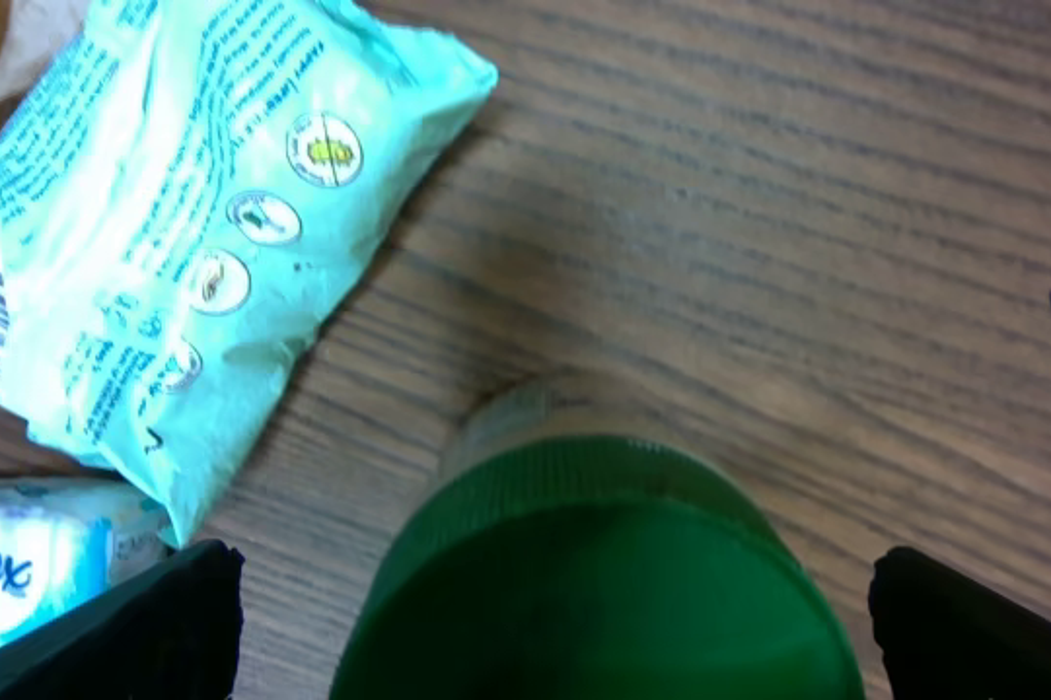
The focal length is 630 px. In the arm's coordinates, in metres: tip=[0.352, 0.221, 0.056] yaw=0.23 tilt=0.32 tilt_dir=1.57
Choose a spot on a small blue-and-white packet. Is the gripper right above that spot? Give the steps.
Small blue-and-white packet: at (26, 555)
Where the gripper would land: (571, 578)
Gap right in the picture: about -0.108 m
Gap up in the picture: about -0.012 m (as if seen from straight overhead; perspective puts the point's pixel above the landing spot)
Picture right, in the arm's axes = (cos(yaw), sin(yaw)) = (cos(0.23), sin(0.23)) = (0.974, 0.228)
Picture up, in the arm's axes = (-sin(yaw), cos(yaw)) = (-0.228, 0.974)
Move = gap right * picture right + gap up * picture up = -0.108 * (0.974, 0.228) + (-0.012) * (-0.228, 0.974) = (-0.102, -0.036) m
New position = tip + move = (0.352, 0.221) + (-0.102, -0.036) = (0.250, 0.185) m
Length of the move = sqrt((-0.102)^2 + (-0.036)^2) = 0.108 m
Lined up (within 0.02 m)? 0.108 >= 0.02, so no
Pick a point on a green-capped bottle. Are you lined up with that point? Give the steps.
Green-capped bottle: at (598, 572)
Where the gripper would land: (571, 578)
Gap right in the picture: about 0.001 m
Gap up in the picture: about 0.013 m
Picture right, in the arm's axes = (cos(yaw), sin(yaw)) = (cos(0.23), sin(0.23)) = (0.974, 0.228)
Picture up, in the arm's axes = (-sin(yaw), cos(yaw)) = (-0.228, 0.974)
Move = gap right * picture right + gap up * picture up = 0.001 * (0.974, 0.228) + 0.013 * (-0.228, 0.974) = (-0.002, 0.013) m
New position = tip + move = (0.352, 0.221) + (-0.002, 0.013) = (0.350, 0.234) m
Length of the move = sqrt((-0.002)^2 + 0.013^2) = 0.013 m
Lined up (within 0.02 m)? 0.013 < 0.02, so yes
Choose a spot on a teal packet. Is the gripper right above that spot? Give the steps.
Teal packet: at (170, 253)
Where the gripper would land: (571, 578)
Gap right in the picture: about -0.077 m
Gap up in the picture: about 0.049 m
Picture right, in the arm's axes = (cos(yaw), sin(yaw)) = (cos(0.23), sin(0.23)) = (0.974, 0.228)
Picture up, in the arm's axes = (-sin(yaw), cos(yaw)) = (-0.228, 0.974)
Move = gap right * picture right + gap up * picture up = -0.077 * (0.974, 0.228) + 0.049 * (-0.228, 0.974) = (-0.086, 0.030) m
New position = tip + move = (0.352, 0.221) + (-0.086, 0.030) = (0.266, 0.251) m
Length of the move = sqrt((-0.086)^2 + 0.030^2) = 0.091 m
Lined up (within 0.02 m)? 0.091 >= 0.02, so no
